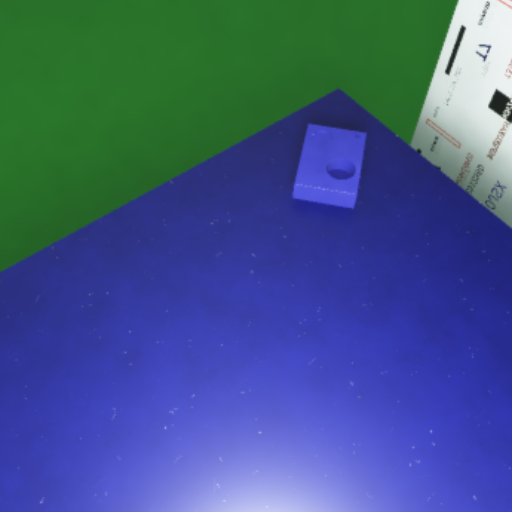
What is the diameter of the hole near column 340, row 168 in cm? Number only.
5.2

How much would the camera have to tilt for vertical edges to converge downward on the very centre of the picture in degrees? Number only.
34

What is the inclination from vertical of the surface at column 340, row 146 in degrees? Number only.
89

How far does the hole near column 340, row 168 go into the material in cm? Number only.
3.0

